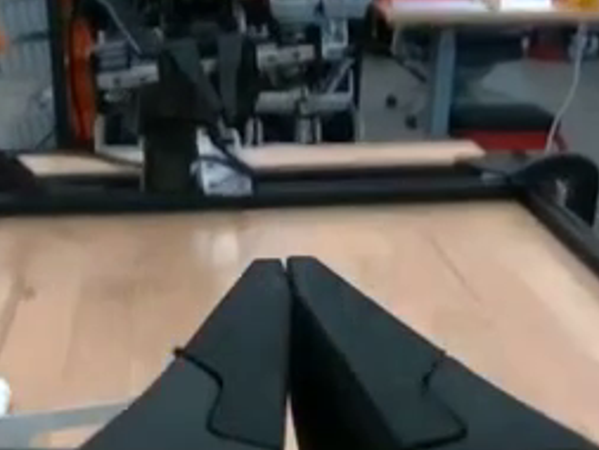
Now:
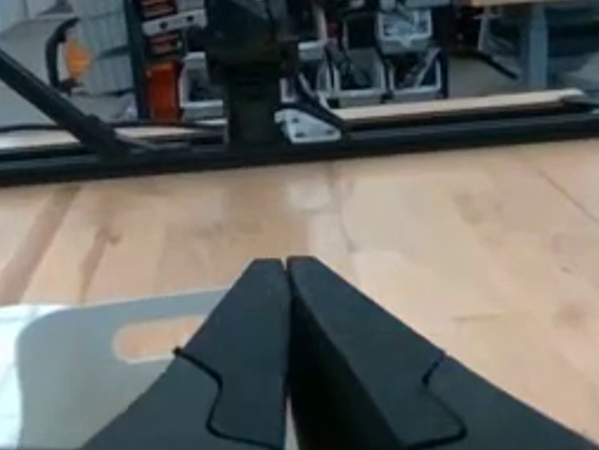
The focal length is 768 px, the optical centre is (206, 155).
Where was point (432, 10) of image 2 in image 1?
[348, 21]
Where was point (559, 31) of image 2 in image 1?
[467, 43]
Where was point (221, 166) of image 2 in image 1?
[137, 211]
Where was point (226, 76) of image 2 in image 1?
[152, 128]
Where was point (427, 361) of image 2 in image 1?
on the gripper
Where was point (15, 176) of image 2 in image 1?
out of view
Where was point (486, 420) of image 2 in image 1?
on the gripper
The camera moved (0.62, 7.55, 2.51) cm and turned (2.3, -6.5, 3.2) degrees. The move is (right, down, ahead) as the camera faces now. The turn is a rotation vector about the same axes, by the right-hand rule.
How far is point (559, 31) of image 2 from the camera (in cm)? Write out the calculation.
Same point in image 1: (467, 43)
Lens distortion: small
With the camera's turn undone = (467, 43) rotated by (-2.3, 6.5, -3.2) degrees = (560, 52)
Disparity in y = 52 - 31 = 21 px
Pixels from centre = 52 - 155 = -103 px
Depth = (focal length × move down - pixels from centre × move ahead) / disparity = (768 × 7.55 - (-103) × 2.51) / 21 = (5798.4 - (-258.53)) / 21 = 6056.93 / 21 = 288.4 cm
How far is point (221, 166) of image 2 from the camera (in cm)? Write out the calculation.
Same point in image 1: (137, 211)
Lens distortion: small
With the camera's turn undone = (137, 211) rotated by (-2.3, 6.5, -3.2) degrees = (228, 243)
Disparity in y = 243 - 166 = 77 px
Pixels from centre = 243 - 155 = 88 px
Depth = (focal length × move down - pixels from centre × move ahead) / disparity = (768 × 7.55 - 88 × 2.51) / 77 = (5798.4 - 220.88) / 77 = 5577.52 / 77 = 72.4 cm
